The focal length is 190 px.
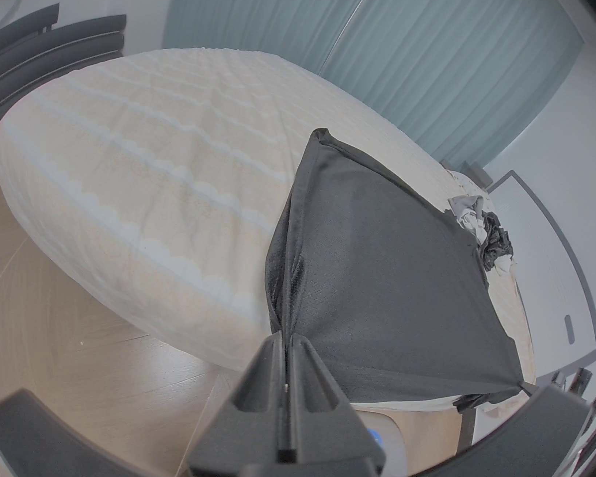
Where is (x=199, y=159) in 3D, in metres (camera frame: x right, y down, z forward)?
(-0.107, -0.087, 0.182)

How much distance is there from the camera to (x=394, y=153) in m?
0.590

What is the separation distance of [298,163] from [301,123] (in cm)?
16.5

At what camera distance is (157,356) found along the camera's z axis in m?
0.351

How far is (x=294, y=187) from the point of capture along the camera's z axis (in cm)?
21.1

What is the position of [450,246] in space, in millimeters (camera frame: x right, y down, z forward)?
(349, 18, 368)

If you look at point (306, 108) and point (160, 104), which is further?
point (306, 108)

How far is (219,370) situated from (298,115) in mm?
643

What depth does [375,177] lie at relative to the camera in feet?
1.094

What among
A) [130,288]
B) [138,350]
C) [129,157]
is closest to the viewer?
[130,288]

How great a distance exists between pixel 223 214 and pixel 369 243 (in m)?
0.169

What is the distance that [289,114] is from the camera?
0.357 metres

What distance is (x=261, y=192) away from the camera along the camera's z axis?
0.651 feet

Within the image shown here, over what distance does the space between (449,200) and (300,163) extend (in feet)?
2.373

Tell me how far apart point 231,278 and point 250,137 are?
208 millimetres

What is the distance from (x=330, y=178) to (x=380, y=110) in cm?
158.2

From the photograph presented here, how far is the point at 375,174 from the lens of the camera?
1.117 ft

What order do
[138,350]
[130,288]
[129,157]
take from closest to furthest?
[130,288] → [129,157] → [138,350]

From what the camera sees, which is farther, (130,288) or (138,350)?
(138,350)

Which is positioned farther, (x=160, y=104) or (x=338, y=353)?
(x=160, y=104)

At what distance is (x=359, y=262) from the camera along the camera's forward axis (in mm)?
201

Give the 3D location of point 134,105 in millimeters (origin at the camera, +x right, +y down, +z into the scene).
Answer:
(-232, -194, 179)

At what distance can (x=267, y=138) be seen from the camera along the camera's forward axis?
0.264 metres
